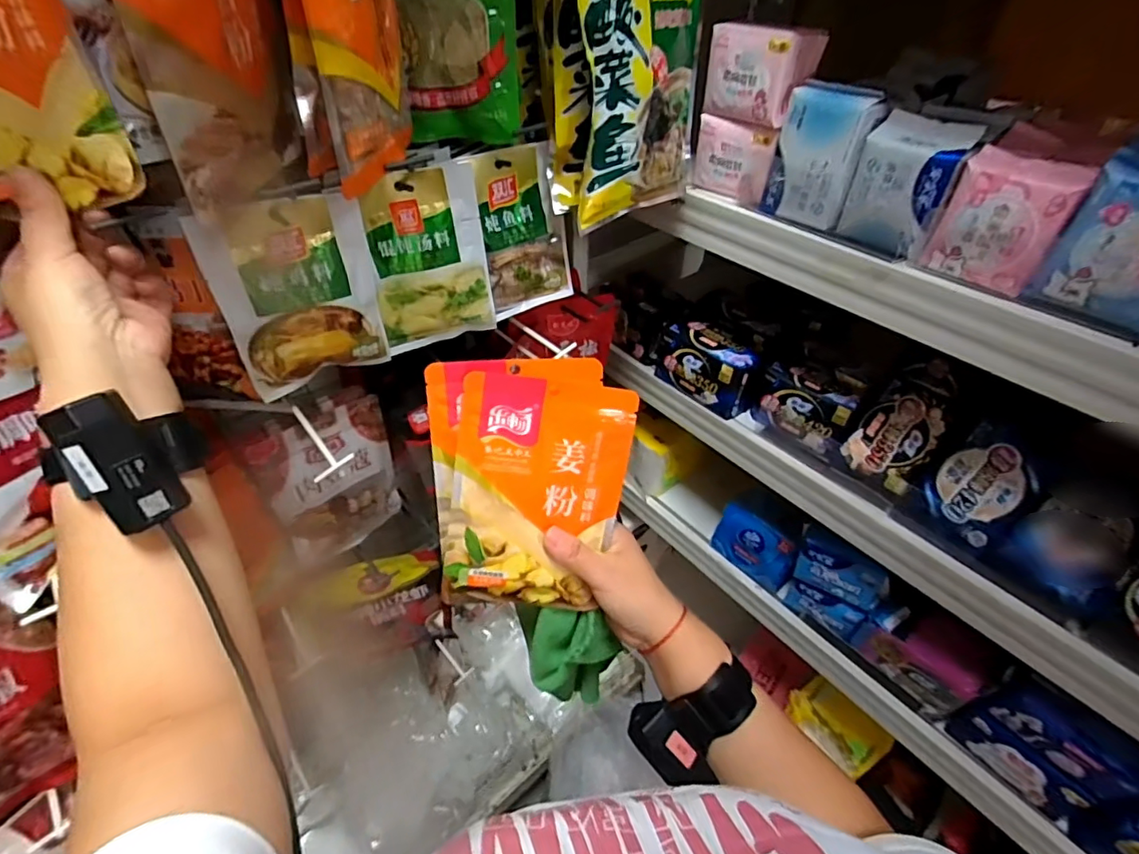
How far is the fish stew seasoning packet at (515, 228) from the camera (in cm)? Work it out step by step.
Endpoints: (508, 147), (534, 300)
Actual size ≈ 16.7 cm
Size in the image = √((534 - 508)² + (300 - 147)²) = 155 px
Focal length ≈ 540 px
Depth = focal length · actual size / size in the image = 540 · 16.7 / 155 = 58.2 cm
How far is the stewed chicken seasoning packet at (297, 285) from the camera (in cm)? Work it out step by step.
Endpoints: (239, 207), (302, 385)
Actual size ≈ 17.0 cm
Size in the image = √((302 - 239)² + (385 - 207)²) = 189 px
Depth = focal length · actual size / size in the image = 540 · 17.0 / 189 = 48.6 cm
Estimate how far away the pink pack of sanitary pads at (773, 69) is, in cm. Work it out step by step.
Endpoints: (710, 40), (823, 54)
Actual size ≈ 12.4 cm
Size in the image = √((823 - 710)² + (54 - 40)²) = 114 px
Depth = focal length · actual size / size in the image = 540 · 12.4 / 114 = 58.7 cm
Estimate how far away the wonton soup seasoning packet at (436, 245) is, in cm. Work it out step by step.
Endpoints: (412, 170), (444, 339)
Actual size ≈ 17.1 cm
Size in the image = √((444 - 412)² + (339 - 170)²) = 172 px
Depth = focal length · actual size / size in the image = 540 · 17.1 / 172 = 53.7 cm
